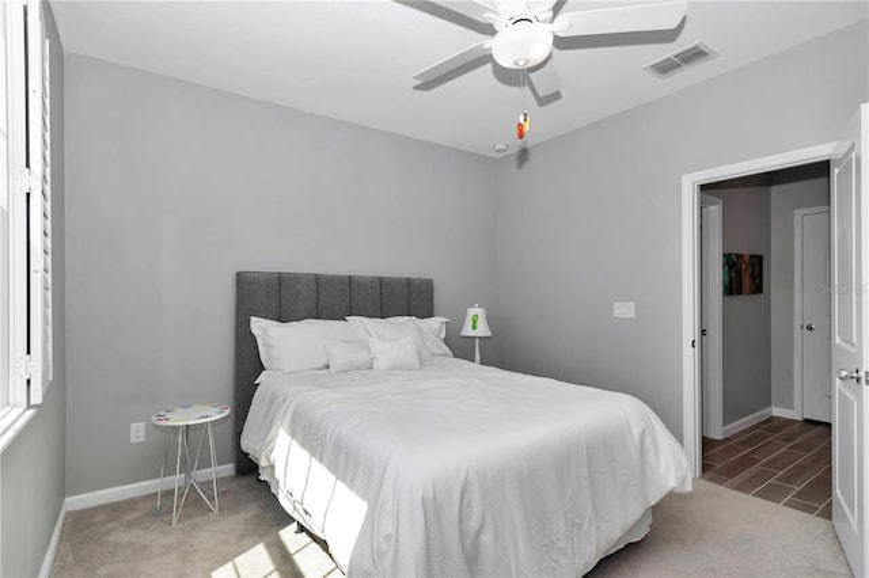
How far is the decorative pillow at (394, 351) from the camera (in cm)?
321.9
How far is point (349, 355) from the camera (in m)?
3.164
